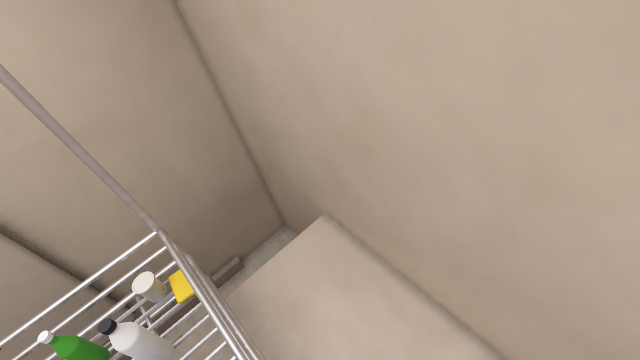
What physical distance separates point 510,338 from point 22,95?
1.302 meters

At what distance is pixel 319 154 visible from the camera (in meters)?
1.149

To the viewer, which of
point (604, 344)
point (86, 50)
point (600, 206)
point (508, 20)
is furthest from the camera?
point (86, 50)

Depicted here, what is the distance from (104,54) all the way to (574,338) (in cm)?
161.5

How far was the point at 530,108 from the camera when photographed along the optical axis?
0.465 metres

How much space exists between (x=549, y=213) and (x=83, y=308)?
1269 millimetres

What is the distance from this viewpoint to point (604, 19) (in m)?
0.345

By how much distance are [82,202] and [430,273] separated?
1.410 metres

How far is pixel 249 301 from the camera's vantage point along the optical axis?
4.331ft

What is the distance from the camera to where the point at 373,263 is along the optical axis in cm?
131.7

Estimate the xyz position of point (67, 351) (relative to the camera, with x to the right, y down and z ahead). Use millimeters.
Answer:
(-678, 460, 917)

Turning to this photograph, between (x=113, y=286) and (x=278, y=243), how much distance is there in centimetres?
130.2

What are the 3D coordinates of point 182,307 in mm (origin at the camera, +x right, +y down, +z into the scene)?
(-834, 773, 2070)

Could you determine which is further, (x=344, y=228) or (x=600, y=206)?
(x=344, y=228)

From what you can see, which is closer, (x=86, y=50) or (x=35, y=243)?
(x=86, y=50)

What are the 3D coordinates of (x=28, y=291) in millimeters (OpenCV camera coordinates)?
(-1187, 454, 1390)

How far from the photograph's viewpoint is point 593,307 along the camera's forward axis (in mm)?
607

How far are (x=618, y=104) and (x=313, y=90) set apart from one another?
64.8 cm

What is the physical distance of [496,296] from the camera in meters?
0.838

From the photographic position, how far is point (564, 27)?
1.233 feet

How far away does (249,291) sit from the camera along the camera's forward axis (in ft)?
4.422

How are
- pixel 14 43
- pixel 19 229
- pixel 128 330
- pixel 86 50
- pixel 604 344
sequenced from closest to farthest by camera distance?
pixel 604 344, pixel 128 330, pixel 14 43, pixel 86 50, pixel 19 229
